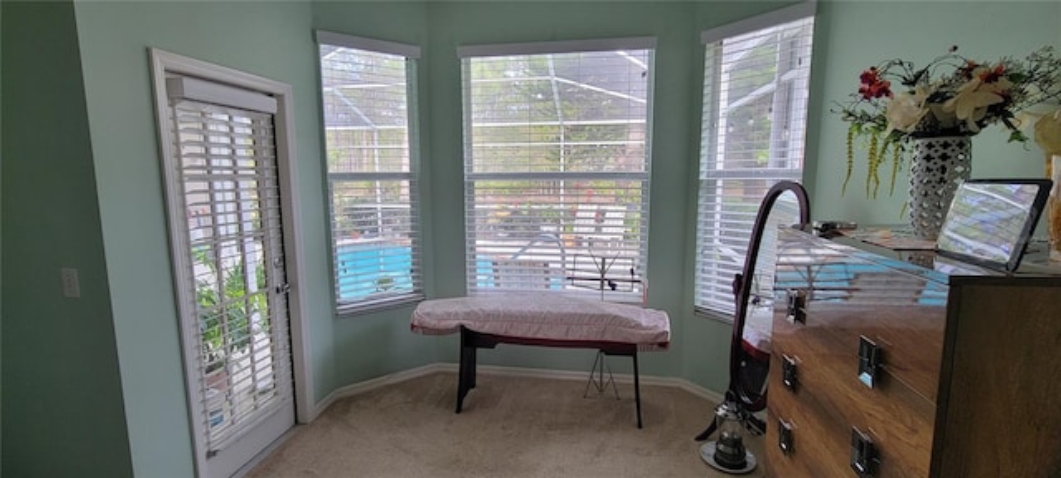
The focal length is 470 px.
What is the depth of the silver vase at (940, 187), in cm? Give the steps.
Edge pixels: (935, 137), (935, 239)
Actual size ≈ 26.5 cm
Size in the image = 239 - 137 = 102 px
Distance = focal length × actual size / size in the image = 470 × 26.5 / 102 = 122.1 cm
